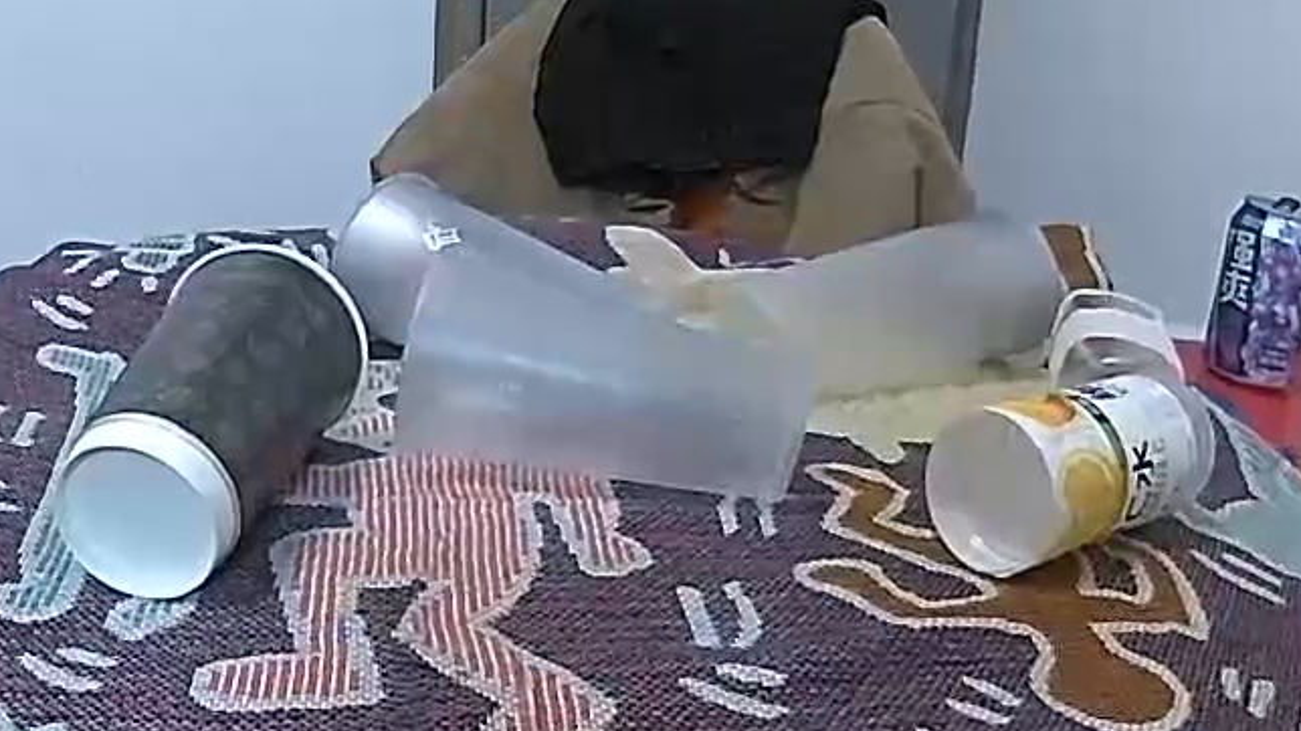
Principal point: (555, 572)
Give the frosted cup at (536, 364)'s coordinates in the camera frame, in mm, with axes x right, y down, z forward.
[-11, -60, 485]
